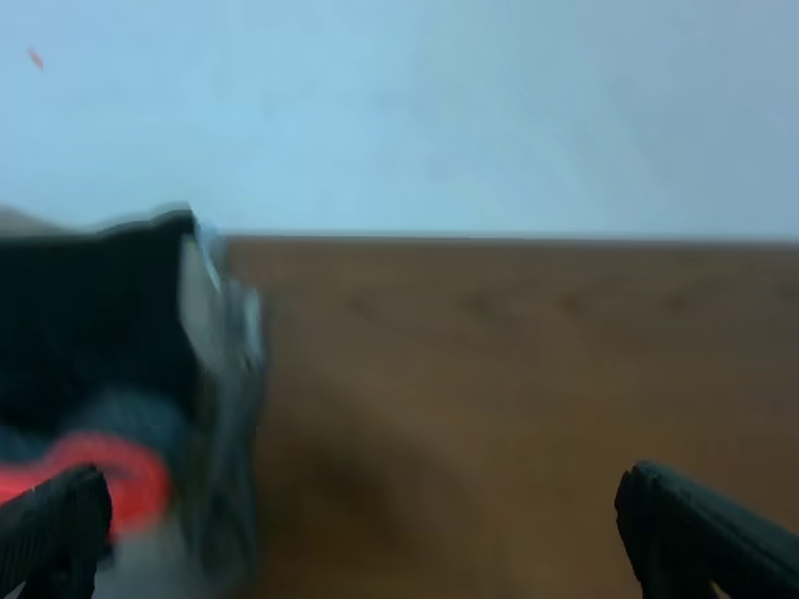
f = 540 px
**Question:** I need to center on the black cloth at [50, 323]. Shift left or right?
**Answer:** Should be left.

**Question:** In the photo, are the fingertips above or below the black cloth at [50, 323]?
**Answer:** In the photo, the fingertips are below the black cloth at [50, 323].

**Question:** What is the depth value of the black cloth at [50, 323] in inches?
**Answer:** 12.8in from the camera.

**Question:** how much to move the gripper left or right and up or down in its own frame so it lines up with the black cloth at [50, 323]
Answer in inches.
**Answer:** It's 7.5in to the left and 3.3in down in the gripper's frame.

